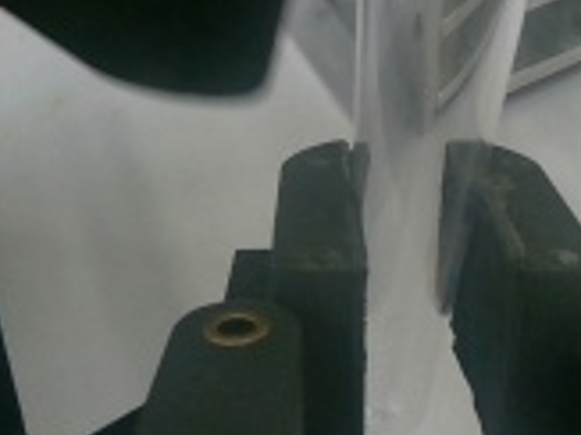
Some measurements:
> Calculate the distance from the surface at x=62, y=137 to the surface at x=536, y=390.
[A] 5.6 centimetres
[B] 11.5 centimetres
[C] 48.1 centimetres
[D] 23.5 centimetres
D
> How far off is the surface at x=197, y=158 from the surface at x=162, y=226?
[A] 4.8 centimetres
[B] 2.9 centimetres
[C] 7.8 centimetres
B
> What depth does the camera see the surface at x=162, y=226 at?
[A] 48.2 centimetres
[B] 24.7 centimetres
B
> Kindly provide the distance between the surface at x=158, y=340 and the surface at x=33, y=190.
[A] 8.1 centimetres
[B] 13.0 centimetres
A
> Range to the surface at x=158, y=340?
[A] 22.0 centimetres
[B] 48.2 centimetres
[C] 10.1 centimetres
A
> Depth of the surface at x=536, y=390 from the viewer?
[A] 55.7 centimetres
[B] 7.7 centimetres
[C] 28.8 centimetres
[D] 14.9 centimetres
B
> Can you tell how far the surface at x=33, y=190 is from the camera?
[A] 26.7 centimetres
[B] 49.2 centimetres
A
